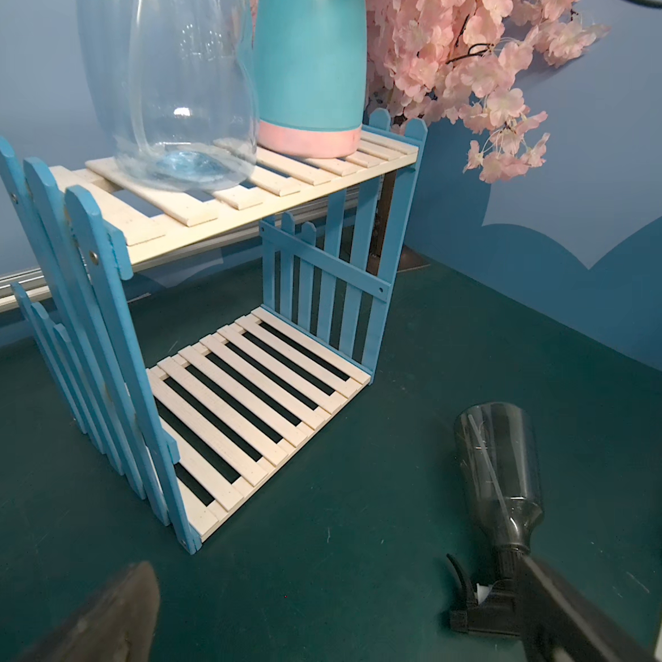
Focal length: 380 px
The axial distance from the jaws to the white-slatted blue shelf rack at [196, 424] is 25.7 cm.
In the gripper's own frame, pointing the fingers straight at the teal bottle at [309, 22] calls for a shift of 1.6 cm to the left and 14.6 cm up.
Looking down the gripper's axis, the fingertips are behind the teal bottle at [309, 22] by 22.6 cm.
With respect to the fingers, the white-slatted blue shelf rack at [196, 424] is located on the left.
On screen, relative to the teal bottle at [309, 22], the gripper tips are lower.
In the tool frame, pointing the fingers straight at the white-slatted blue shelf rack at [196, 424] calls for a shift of 14.6 cm to the left and 16.3 cm down.
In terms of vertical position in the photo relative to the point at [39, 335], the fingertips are further down.
